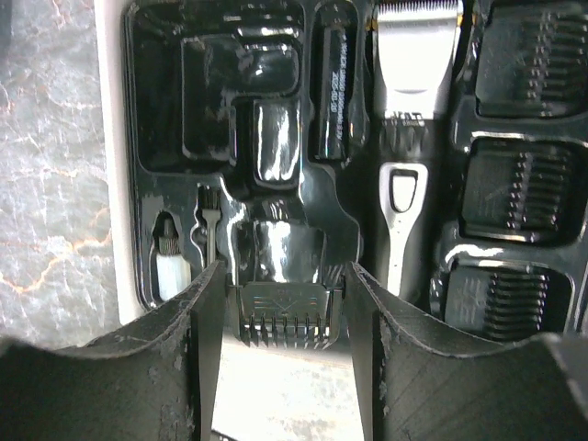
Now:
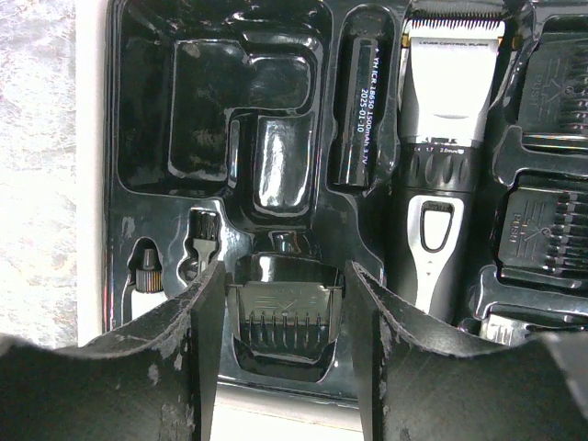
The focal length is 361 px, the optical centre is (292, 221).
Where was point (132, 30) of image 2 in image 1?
[142, 35]
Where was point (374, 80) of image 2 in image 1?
[343, 65]
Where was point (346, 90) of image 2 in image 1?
[321, 74]
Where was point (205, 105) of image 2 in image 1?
[210, 94]
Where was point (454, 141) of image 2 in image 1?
[419, 114]
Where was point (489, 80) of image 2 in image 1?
[447, 57]
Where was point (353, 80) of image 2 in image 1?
[326, 65]
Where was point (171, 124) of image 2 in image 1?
[182, 113]
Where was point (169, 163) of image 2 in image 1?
[183, 146]
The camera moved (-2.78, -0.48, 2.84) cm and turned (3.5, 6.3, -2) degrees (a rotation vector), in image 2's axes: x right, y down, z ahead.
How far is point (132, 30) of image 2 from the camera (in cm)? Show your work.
In image 1: (142, 35)
Lens distortion: small
Corrected for the turn = (142, 35) rotated by (-3.5, -6.3, 2) degrees = (105, 47)
Parallax in x = 105 - 132 = -27 px
Pixels from centre = 105 - 292 = -187 px
Depth = (focal length * move right - pixels from centre * move ahead) / parallax = (361 * (-2.78) - (-187) * 2.84) / (-27) = (-1003.58 - (-531.08)) / (-27) = -472.5 / (-27) = 17.5 cm
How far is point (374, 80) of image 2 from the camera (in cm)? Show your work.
In image 1: (343, 65)
Lens distortion: small
Corrected for the turn = (343, 65) rotated by (-3.5, -6.3, 2) degrees = (307, 93)
Parallax in x = 307 - 374 = -67 px
Pixels from centre = 307 - 292 = 15 px
Depth = (focal length * move right - pixels from centre * move ahead) / parallax = (361 * (-2.78) - 15 * 2.84) / (-67) = (-1003.58 - 42.6) / (-67) = -1046.18 / (-67) = 15.6 cm
